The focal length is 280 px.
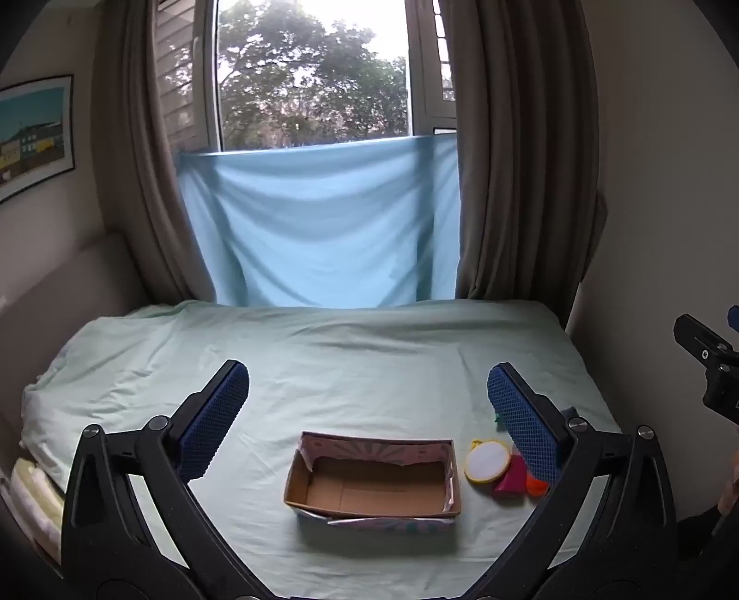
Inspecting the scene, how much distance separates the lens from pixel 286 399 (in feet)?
2.31

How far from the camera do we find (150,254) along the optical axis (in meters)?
1.00

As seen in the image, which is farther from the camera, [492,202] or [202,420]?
[492,202]

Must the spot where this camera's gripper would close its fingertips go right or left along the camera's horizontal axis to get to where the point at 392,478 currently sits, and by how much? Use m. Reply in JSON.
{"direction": "right", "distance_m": 0.048}

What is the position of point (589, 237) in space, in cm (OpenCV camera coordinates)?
(80.3, -16.9, 80.5)

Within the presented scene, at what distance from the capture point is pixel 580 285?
2.995 feet

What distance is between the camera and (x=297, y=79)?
0.89 metres

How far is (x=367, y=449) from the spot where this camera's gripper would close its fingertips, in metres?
0.49

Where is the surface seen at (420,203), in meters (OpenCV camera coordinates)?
(0.198, -0.313, 1.069)

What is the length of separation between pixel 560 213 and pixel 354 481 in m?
1.07

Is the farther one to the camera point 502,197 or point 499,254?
point 499,254

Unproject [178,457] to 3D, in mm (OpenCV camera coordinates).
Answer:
(-54, 49, 56)

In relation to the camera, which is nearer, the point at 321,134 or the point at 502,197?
the point at 502,197

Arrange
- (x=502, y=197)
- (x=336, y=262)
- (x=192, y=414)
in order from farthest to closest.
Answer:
(x=336, y=262) > (x=502, y=197) > (x=192, y=414)

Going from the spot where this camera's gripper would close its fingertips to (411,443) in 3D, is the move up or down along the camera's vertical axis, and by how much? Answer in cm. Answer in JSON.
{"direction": "down", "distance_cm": 28.1}

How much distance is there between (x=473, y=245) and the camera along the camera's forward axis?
0.92m

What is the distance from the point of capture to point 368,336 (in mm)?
893

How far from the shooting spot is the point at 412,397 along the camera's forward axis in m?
0.70

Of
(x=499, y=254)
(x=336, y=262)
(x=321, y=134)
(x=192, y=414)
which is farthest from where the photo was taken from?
(x=336, y=262)

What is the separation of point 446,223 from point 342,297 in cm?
55.5

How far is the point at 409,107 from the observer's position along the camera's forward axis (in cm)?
93.0

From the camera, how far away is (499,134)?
2.334 feet

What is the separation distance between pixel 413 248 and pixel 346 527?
3.316ft

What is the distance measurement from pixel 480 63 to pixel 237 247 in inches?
47.98

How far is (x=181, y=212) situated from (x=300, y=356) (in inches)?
31.65

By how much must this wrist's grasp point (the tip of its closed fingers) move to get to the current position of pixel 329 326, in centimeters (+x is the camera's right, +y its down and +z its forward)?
(-13.3, 10.5, 80.1)

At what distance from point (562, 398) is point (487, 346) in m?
0.30
